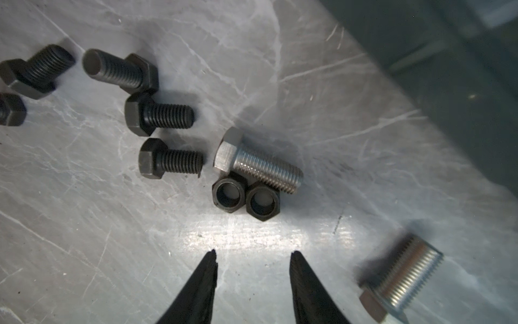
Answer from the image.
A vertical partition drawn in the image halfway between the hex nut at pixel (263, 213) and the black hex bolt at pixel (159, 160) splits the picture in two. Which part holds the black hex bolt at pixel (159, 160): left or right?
left
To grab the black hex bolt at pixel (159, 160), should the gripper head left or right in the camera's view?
left
